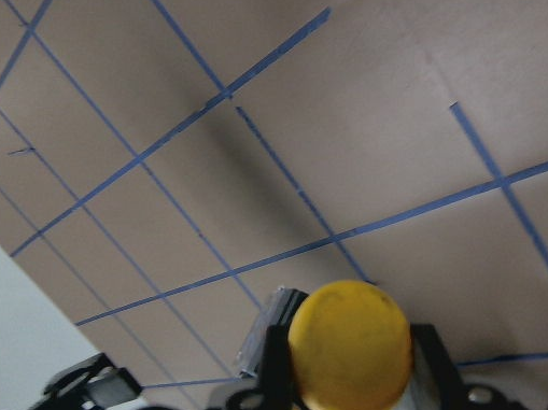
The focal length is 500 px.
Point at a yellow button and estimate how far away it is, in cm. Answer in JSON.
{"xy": [350, 339], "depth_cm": 12.8}
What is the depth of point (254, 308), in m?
0.867
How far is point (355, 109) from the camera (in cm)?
54.6
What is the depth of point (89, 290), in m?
1.145
